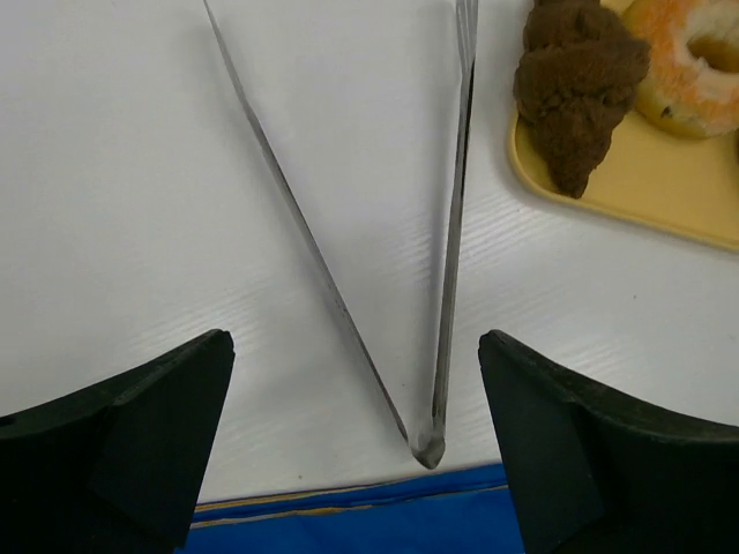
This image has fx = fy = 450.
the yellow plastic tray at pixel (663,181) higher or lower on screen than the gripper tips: higher
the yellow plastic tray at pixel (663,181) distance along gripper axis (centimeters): 14.2
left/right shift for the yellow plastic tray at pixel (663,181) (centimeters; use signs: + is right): 18.7
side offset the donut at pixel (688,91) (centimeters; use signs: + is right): 18.2
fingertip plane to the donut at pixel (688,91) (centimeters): 15.7
